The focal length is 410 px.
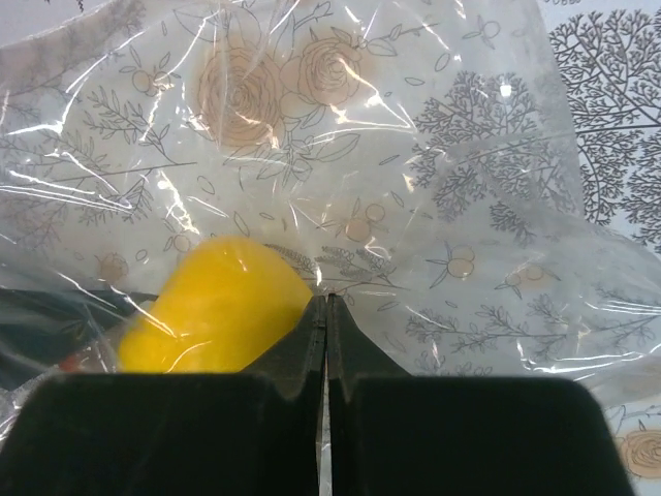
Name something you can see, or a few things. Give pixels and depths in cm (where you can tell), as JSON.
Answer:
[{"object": "lemon", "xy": [211, 305], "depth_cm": 13.9}, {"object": "clear film", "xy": [433, 207]}]

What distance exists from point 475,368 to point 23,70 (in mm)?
258

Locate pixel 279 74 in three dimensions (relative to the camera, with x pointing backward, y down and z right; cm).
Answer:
(-16.9, -7.4, -2.2)

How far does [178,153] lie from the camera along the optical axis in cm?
18.9

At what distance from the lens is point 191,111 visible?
0.597 ft

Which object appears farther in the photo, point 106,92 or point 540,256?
point 106,92

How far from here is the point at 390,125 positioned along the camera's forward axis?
166 mm

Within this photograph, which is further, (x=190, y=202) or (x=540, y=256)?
(x=190, y=202)

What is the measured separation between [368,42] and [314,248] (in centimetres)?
8.9

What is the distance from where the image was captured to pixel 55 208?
213 mm

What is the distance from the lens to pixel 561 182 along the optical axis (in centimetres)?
15.8

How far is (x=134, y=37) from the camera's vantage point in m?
0.18

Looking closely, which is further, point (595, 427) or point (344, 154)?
point (344, 154)

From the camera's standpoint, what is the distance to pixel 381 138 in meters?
0.17

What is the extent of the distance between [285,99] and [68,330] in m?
0.16

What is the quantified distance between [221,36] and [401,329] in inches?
5.94

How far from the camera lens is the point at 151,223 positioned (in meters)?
0.20

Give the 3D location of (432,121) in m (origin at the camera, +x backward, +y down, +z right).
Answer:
(-0.162, -0.052, 0.041)
